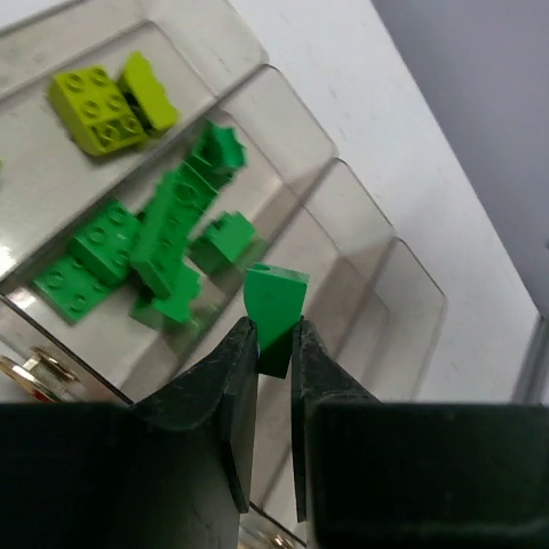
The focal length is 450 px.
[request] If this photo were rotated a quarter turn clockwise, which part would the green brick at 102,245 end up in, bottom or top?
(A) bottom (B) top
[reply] (B)
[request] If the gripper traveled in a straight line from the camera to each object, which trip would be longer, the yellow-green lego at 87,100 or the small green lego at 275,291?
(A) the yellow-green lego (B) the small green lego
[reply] (A)
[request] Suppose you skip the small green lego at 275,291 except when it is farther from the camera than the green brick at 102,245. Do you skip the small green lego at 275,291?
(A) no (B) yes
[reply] (B)
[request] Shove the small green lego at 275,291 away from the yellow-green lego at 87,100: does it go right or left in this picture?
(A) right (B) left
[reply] (A)
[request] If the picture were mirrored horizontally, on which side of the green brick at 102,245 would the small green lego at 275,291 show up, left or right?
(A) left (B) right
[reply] (A)
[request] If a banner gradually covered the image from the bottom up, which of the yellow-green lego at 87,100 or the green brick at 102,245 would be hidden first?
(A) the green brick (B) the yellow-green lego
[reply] (A)
